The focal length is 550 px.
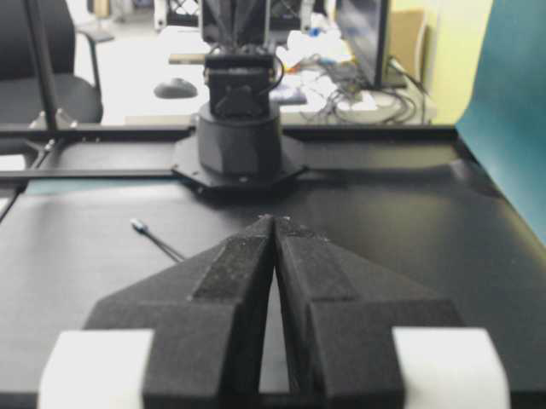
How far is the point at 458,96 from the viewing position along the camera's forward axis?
200.6 cm

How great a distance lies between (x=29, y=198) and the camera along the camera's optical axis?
73.1 centimetres

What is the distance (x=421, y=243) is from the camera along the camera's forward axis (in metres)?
0.65

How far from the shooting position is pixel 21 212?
0.70 metres

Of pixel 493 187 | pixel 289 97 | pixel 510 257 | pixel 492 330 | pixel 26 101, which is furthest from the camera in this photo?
pixel 26 101

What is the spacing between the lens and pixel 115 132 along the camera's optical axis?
0.88 meters

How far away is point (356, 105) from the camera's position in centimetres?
105.4

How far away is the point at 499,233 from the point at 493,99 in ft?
0.64

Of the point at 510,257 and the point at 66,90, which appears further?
the point at 66,90

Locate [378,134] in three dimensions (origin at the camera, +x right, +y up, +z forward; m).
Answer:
(0.175, 0.126, 0.894)

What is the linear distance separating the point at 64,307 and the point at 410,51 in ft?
6.41

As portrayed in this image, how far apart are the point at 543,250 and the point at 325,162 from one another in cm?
32.0

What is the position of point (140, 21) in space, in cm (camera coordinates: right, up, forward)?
(-80.5, 119.0, 345.2)

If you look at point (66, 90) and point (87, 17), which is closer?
point (66, 90)

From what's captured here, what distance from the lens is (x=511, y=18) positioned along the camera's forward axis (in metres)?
0.68

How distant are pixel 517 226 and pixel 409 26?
65.18 inches

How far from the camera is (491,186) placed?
0.77m

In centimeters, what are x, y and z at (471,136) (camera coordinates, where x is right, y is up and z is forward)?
(29.8, 11.2, 81.9)

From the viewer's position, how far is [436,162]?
82.7 centimetres

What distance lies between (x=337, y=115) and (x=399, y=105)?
0.14 meters

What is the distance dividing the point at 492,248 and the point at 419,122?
435mm

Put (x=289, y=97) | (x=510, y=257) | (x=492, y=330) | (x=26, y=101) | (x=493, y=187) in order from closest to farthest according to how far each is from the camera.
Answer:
(x=492, y=330), (x=510, y=257), (x=493, y=187), (x=289, y=97), (x=26, y=101)

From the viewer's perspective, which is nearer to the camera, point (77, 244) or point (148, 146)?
point (77, 244)
